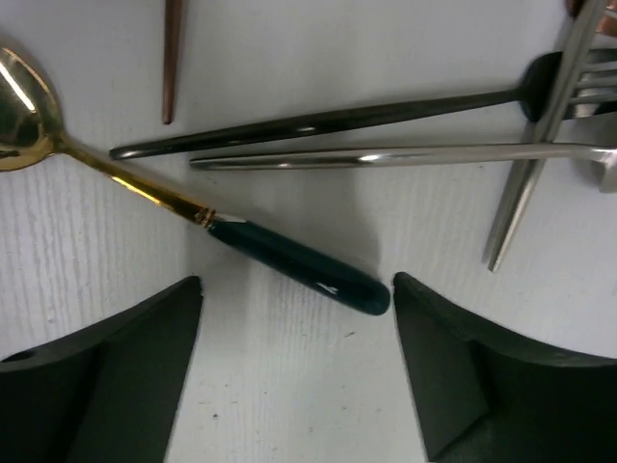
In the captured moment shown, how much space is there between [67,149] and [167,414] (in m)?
0.092

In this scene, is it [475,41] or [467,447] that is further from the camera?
[475,41]

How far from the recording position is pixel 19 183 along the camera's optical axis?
129mm

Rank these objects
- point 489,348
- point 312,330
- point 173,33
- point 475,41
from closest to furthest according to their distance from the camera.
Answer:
point 489,348 < point 173,33 < point 475,41 < point 312,330

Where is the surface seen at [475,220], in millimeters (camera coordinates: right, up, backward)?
(74, 6, -171)

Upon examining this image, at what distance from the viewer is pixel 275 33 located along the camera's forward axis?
12.9 cm

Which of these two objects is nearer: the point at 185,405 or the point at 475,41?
the point at 475,41

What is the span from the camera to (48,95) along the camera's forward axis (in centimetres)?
12.1

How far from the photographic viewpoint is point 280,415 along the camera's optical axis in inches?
7.32

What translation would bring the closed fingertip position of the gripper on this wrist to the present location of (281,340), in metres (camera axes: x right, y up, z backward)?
(-0.008, -0.029, -0.022)

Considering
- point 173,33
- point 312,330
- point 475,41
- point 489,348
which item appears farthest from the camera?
point 312,330

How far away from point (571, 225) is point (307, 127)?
0.139 metres

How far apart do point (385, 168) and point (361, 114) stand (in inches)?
0.98

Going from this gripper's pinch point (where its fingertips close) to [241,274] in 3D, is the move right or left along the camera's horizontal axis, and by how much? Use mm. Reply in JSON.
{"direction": "left", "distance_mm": 23}

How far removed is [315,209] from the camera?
15.4 cm

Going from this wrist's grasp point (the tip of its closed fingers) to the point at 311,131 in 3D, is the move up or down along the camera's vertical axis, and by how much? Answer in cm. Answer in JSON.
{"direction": "up", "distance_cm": 5.6}

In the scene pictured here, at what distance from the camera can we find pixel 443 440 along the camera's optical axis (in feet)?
0.307

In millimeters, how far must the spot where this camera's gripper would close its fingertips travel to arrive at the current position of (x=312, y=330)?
35

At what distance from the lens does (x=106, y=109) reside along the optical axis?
0.416 ft

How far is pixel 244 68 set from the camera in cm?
13.1

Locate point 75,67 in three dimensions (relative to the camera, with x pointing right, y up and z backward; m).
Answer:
(-0.075, 0.054, -0.121)

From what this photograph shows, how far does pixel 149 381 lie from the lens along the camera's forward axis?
10.0cm

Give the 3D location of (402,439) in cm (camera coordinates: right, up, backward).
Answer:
(5.1, -11.4, -20.9)

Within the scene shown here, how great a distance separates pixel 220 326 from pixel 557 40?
0.180 meters

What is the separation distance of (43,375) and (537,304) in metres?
0.210

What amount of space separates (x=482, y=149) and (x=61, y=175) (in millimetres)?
160
